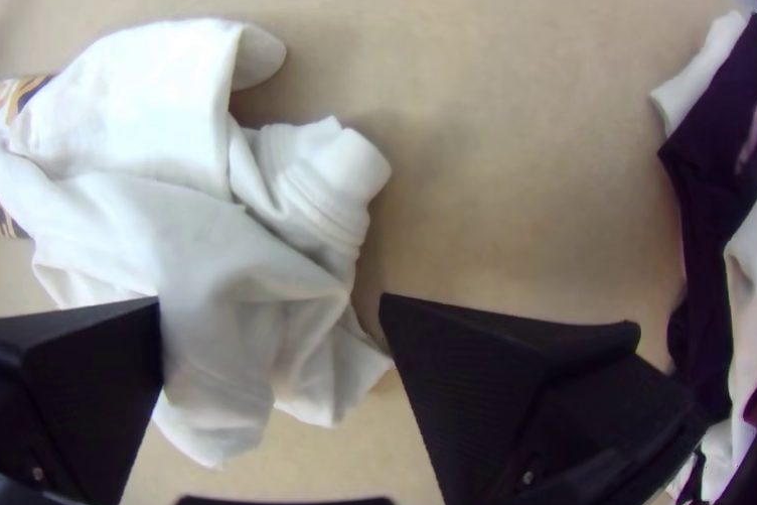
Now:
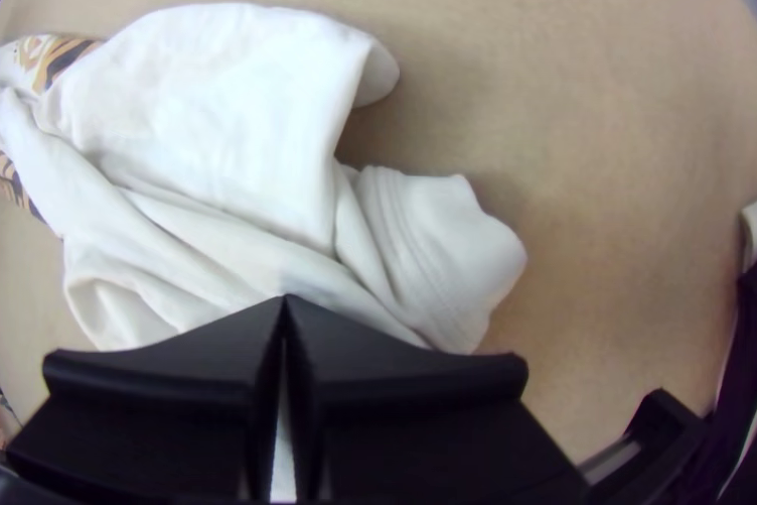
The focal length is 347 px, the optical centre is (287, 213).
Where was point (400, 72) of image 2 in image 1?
[286, 48]
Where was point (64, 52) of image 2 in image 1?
[31, 88]
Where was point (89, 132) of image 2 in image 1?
[57, 142]
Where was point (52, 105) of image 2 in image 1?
[24, 126]
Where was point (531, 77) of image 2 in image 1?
[394, 27]
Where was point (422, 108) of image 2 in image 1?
[308, 72]
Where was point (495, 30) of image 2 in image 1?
out of view
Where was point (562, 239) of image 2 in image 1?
[447, 147]
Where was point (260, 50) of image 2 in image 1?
[179, 54]
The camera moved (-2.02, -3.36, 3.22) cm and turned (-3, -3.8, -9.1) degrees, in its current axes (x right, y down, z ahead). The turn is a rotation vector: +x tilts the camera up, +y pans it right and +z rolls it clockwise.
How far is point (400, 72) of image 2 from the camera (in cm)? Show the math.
Same point in image 1: (286, 48)
Lens distortion: too large to triangulate
Estimated depth ≈ 12.5 cm
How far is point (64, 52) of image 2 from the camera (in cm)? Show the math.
Same point in image 1: (31, 88)
Lens distortion: too large to triangulate
Estimated depth ≈ 19.4 cm
